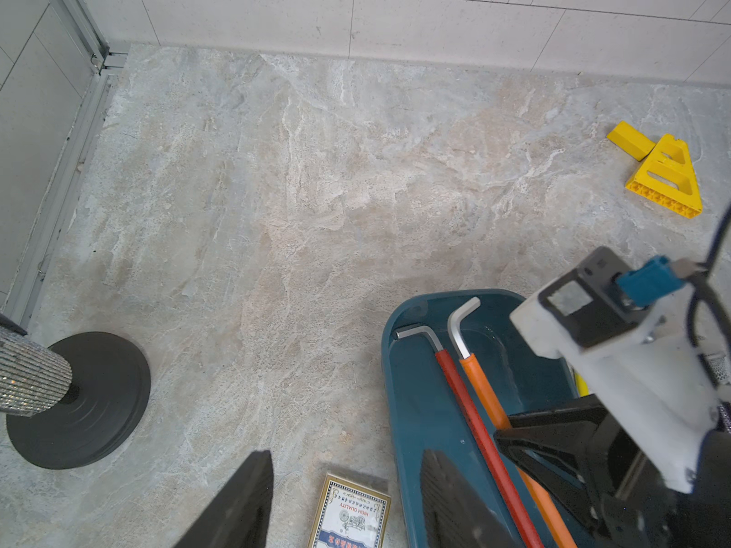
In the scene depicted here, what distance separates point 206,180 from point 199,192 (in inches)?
0.73

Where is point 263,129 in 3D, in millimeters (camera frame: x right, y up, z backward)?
(-140, 184, -419)

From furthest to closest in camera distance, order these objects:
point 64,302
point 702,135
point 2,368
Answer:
point 702,135 > point 64,302 > point 2,368

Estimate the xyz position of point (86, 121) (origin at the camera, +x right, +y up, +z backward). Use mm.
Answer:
(-381, 196, -406)

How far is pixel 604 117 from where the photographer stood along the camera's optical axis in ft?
1.65

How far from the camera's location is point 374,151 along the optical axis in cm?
42.8

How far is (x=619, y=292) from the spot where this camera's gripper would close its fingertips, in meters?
0.14

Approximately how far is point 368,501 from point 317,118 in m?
0.43

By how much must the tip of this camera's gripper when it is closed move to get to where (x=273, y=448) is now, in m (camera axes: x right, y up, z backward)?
(-0.080, -0.096, -0.179)

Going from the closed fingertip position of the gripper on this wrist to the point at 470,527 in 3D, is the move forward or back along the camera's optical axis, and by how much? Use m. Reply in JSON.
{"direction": "back", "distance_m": 0.034}

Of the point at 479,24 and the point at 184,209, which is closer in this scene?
the point at 184,209

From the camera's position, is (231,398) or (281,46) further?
(281,46)

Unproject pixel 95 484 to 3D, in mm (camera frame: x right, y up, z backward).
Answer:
(-229, -167, -243)

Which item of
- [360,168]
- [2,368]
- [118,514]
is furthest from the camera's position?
[360,168]

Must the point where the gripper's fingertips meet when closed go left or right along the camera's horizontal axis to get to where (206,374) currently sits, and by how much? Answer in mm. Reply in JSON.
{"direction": "left", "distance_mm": 150}

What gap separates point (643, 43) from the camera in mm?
524

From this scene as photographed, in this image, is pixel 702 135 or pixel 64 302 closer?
pixel 64 302

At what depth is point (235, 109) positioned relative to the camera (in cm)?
42.6

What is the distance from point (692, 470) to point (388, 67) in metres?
0.55

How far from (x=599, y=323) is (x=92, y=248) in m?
0.45

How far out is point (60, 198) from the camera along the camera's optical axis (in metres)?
0.36

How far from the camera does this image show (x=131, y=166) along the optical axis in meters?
0.37

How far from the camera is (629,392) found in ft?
0.45

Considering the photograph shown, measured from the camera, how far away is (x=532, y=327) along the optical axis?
0.17 m

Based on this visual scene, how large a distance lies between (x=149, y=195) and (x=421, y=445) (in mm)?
400

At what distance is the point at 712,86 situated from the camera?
56.9cm

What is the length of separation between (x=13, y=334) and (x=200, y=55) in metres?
0.45
